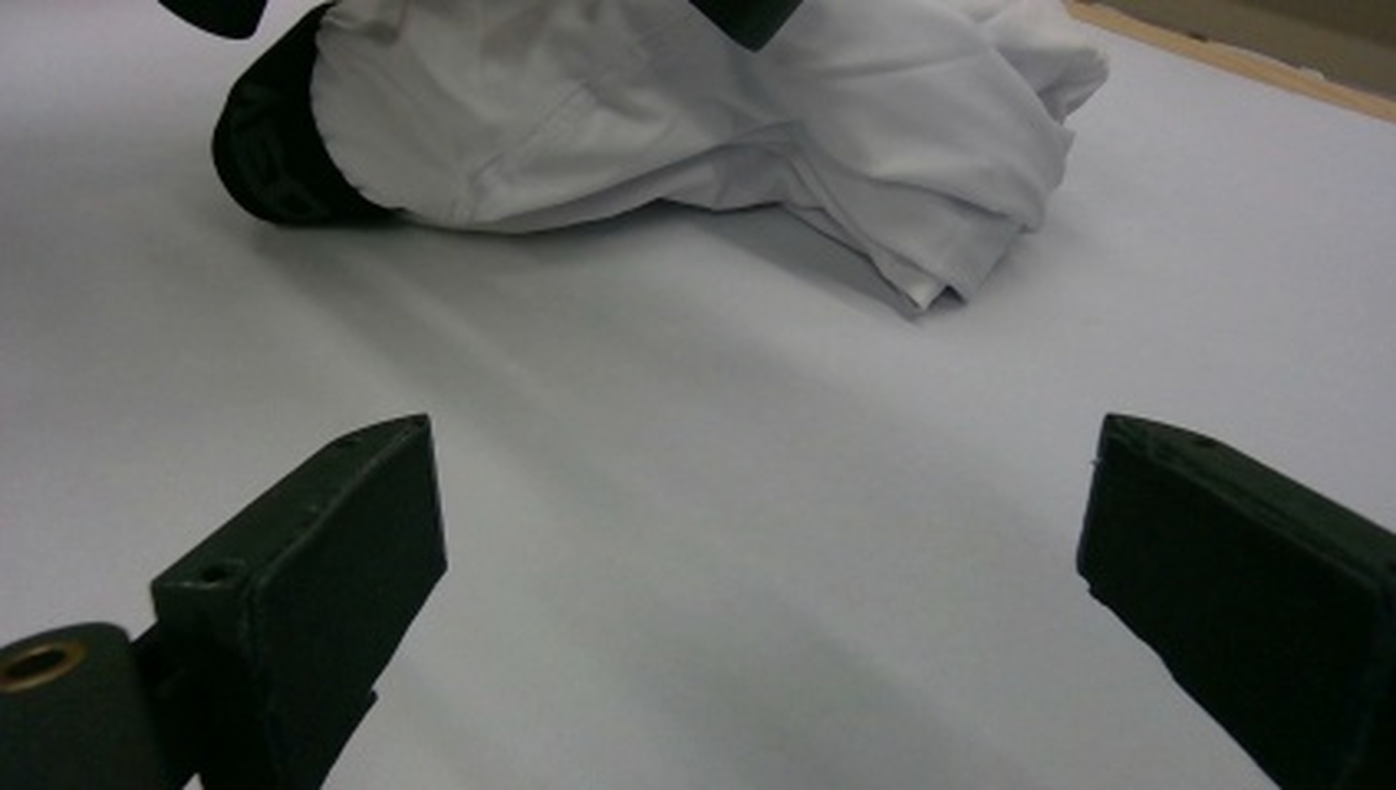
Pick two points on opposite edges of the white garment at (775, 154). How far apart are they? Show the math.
True size: about 19.2 cm
Endpoints: (330, 154), (1065, 154)
Size in the image = 1065 - 330 = 735 px
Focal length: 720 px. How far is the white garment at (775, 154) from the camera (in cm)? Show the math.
Distance from the camera = focal length * true size / size in the image = 720 * 19.2 / 735 = 18.8 cm
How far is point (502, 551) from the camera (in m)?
0.143
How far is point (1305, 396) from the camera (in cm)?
19.0
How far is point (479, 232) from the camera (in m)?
0.209
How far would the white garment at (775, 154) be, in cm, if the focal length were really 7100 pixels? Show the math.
Distance from the camera = focal length * true size / size in the image = 7100 * 19.2 / 735 = 185.5 cm
